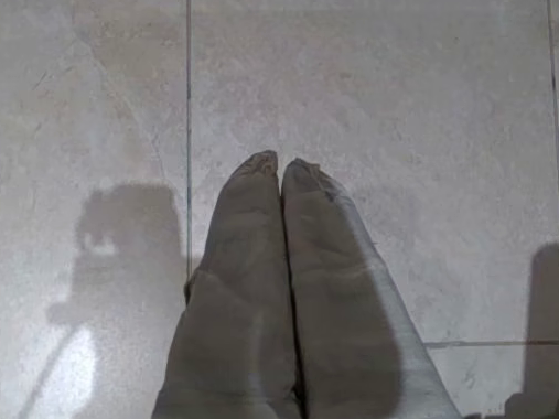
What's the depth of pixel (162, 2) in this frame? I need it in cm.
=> The camera is 65.8 cm from pixel (162, 2).
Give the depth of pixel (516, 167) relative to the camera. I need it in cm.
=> About 67.1 cm.
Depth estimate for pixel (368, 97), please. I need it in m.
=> About 0.666 m.
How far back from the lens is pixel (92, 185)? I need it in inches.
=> It's 24.9 in away.
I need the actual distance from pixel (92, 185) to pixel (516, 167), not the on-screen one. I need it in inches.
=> 14.9 in or so.
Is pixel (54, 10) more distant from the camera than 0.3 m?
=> Yes
